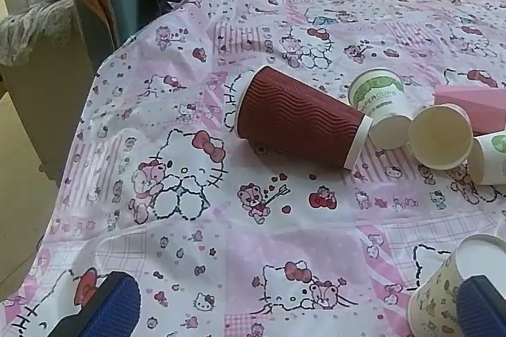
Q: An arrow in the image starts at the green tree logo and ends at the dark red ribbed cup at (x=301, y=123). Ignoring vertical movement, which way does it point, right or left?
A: Left
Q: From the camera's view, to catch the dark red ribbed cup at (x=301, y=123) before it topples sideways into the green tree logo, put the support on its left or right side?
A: Right
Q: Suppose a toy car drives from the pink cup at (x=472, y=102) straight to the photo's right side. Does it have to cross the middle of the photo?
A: No
